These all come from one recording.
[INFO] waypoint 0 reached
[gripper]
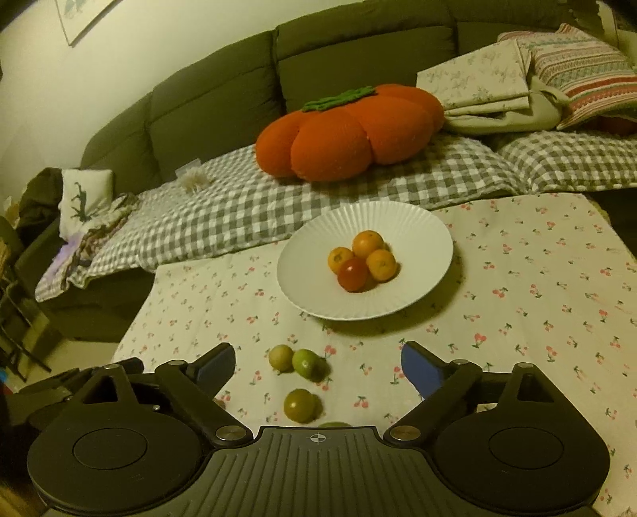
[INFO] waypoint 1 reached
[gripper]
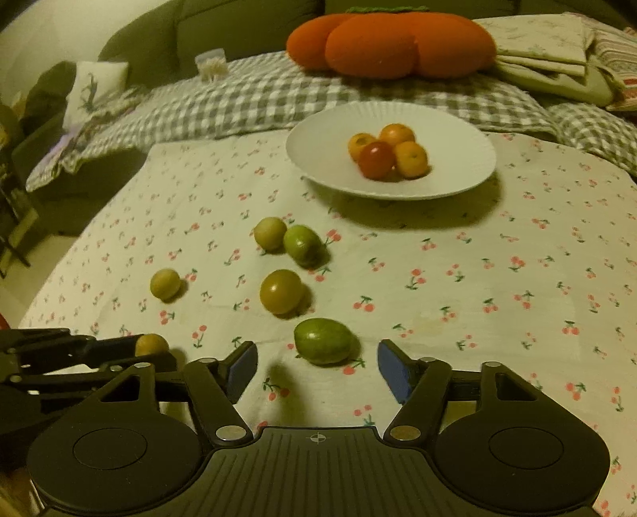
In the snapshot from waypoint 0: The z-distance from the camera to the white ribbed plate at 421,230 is 0.354 meters.
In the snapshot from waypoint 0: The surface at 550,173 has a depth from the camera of 0.342 meters.
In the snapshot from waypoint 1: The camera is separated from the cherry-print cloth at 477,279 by 0.190 meters.
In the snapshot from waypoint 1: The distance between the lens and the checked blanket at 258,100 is 0.395 meters.
